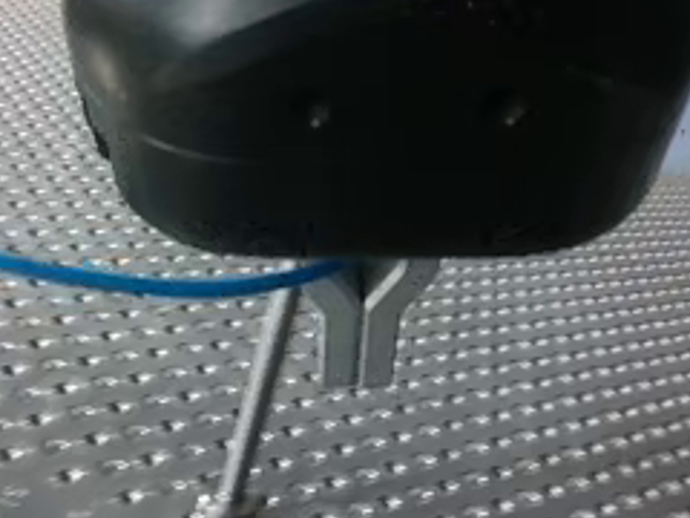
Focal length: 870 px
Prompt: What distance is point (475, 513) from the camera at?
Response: 12.3 inches.

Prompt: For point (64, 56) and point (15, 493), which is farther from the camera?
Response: Point (64, 56).

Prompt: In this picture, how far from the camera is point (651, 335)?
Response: 19.2 inches.

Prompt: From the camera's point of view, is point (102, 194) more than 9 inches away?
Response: Yes.

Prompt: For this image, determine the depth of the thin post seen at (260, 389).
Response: 9.8 inches.

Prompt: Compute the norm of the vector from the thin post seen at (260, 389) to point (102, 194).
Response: 9.3 inches.

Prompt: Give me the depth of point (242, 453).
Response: 10.2 inches.

